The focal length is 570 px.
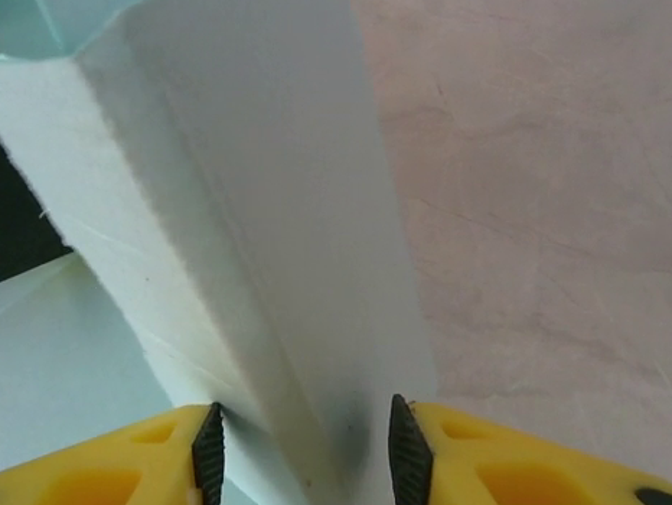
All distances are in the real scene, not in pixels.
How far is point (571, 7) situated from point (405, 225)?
6.25 inches

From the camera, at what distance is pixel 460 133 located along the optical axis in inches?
13.01

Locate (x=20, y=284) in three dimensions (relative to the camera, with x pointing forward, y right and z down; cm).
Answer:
(20.5, -11.8, 1.2)

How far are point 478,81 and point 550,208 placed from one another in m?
0.097

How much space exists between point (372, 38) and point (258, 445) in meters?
0.346

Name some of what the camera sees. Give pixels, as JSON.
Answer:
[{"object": "upright double wall", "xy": [232, 160]}]

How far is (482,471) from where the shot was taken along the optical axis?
0.071m

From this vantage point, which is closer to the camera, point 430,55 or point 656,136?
point 656,136

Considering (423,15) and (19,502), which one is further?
(423,15)

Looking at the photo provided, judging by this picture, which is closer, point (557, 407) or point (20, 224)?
point (20, 224)

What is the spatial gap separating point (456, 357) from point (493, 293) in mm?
36

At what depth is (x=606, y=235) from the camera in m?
0.271

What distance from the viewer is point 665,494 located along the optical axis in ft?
0.215

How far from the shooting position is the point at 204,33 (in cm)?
7.0

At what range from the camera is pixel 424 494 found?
73 millimetres

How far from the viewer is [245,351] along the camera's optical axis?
3.47 inches

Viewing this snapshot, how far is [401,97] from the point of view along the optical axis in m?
0.361

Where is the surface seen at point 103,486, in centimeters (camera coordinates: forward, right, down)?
(7.0, -2.9, 2.9)
